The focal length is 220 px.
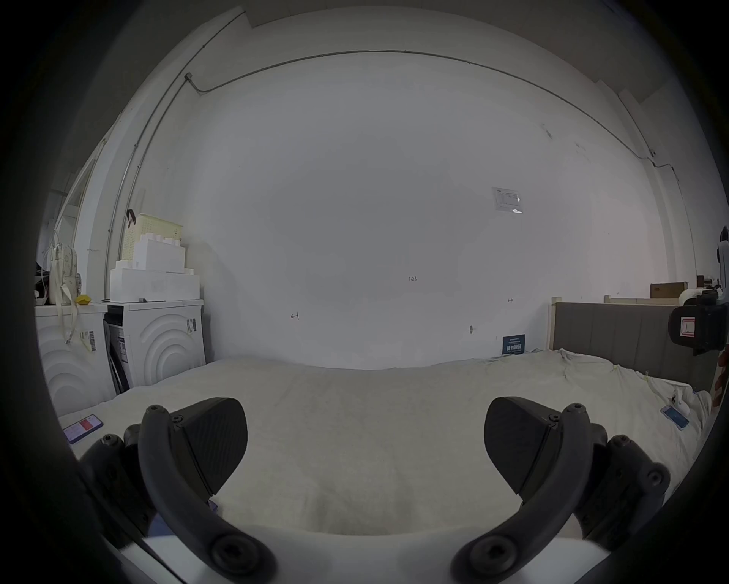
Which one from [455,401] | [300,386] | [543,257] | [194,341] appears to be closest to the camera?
[455,401]

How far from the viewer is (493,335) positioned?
1106mm

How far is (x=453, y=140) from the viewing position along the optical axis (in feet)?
3.696

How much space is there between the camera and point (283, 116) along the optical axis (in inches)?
46.58

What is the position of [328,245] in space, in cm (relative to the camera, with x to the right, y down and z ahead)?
(-19.8, -26.2, 115.2)

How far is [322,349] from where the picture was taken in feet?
3.750

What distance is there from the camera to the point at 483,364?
0.952 meters

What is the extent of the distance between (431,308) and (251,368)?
98.1 centimetres

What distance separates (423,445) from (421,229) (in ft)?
3.345

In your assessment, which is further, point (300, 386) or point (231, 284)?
point (231, 284)

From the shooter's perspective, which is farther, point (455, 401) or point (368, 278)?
point (368, 278)

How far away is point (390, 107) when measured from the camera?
114.7 centimetres

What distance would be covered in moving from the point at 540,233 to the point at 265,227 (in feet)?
5.808

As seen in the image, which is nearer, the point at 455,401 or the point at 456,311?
the point at 455,401

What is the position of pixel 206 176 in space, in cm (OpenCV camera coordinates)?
(-122.1, -89.6, 120.7)

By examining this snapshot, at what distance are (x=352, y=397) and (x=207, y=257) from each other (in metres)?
1.276

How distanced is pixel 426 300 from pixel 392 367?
0.403m

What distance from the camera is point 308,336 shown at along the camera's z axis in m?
1.149

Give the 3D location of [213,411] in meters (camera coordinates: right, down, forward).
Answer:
(-0.060, 0.047, 0.063)

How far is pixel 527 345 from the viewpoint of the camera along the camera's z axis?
42.89 inches

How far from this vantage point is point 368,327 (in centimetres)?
113.4

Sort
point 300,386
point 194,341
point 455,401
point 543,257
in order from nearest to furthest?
point 455,401 → point 300,386 → point 194,341 → point 543,257

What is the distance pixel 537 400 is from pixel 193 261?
2010 mm
